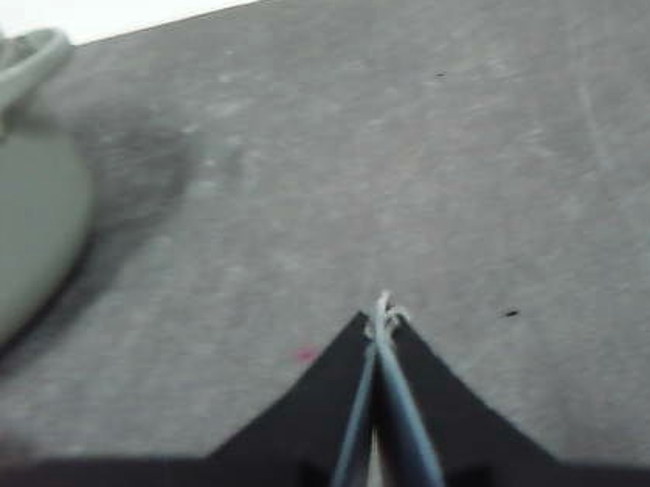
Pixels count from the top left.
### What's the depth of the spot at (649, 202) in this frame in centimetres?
Close to 31.5 cm.

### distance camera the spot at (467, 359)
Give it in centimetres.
That's 27.6 cm.

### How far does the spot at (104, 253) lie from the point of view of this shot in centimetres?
Close to 40.9 cm.

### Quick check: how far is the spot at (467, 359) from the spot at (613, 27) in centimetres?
About 30.6 cm.

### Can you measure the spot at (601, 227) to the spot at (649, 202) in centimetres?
My estimate is 2.7 cm.

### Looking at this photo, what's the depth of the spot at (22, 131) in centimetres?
That's 33.9 cm.

